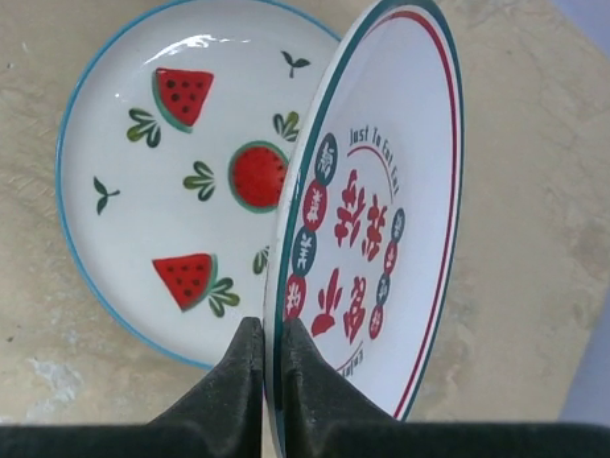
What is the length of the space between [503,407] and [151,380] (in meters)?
0.26

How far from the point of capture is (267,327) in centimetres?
12.6

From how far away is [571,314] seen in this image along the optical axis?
0.42 m

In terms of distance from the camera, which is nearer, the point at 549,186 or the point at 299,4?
the point at 299,4

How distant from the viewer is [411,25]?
0.648ft

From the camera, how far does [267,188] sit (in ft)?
0.98

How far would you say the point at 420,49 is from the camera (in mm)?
212

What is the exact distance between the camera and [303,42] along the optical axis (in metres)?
0.30

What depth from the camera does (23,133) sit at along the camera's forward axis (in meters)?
0.27

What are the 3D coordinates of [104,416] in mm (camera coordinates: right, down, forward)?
(-113, 105, 279)

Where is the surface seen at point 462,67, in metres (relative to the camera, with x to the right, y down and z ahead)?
(0.116, -0.118, 0.396)

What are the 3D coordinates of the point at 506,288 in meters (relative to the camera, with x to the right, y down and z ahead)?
(0.152, 0.045, 0.398)

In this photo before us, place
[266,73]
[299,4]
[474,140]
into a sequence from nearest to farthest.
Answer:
[266,73] → [299,4] → [474,140]

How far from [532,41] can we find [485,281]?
0.638ft

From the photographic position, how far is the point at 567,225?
42.7 cm

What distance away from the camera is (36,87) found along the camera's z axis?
27.8 cm

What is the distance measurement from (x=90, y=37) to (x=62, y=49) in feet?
0.06

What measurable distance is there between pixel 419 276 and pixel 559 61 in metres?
0.27

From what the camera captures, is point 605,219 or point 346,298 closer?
point 346,298

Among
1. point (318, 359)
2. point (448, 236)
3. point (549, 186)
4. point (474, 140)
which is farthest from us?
point (549, 186)

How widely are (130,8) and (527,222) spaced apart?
31.8 cm

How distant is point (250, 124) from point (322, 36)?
0.07m

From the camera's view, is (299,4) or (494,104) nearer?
(299,4)
